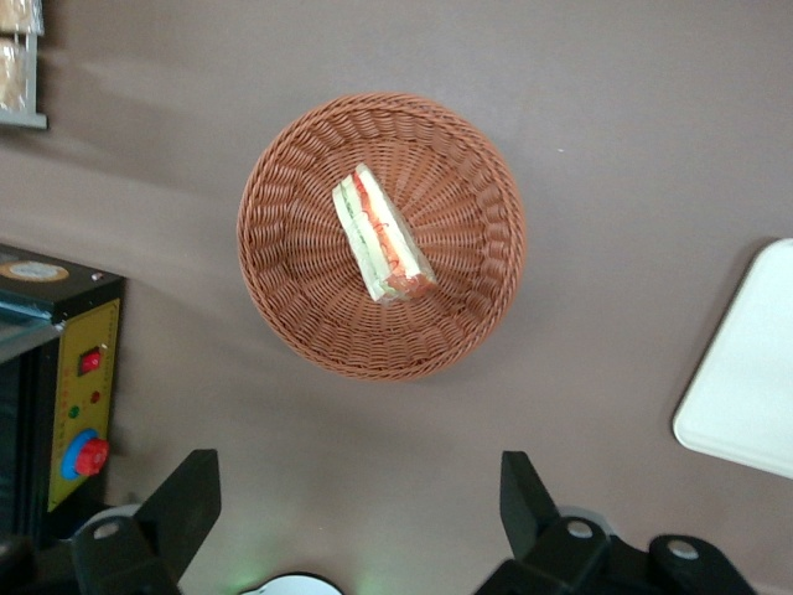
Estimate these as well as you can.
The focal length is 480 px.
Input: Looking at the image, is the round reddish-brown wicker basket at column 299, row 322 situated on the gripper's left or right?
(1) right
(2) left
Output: 2
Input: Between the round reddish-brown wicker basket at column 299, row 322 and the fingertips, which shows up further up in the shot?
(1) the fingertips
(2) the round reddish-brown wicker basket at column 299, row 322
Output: 2
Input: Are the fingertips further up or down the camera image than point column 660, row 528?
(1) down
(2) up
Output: 2
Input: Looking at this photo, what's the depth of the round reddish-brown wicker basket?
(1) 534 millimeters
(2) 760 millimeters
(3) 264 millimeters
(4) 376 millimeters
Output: 1
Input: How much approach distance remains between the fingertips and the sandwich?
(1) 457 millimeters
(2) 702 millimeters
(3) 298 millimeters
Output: 3
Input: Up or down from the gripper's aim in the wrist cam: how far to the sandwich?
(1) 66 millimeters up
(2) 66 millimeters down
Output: 1
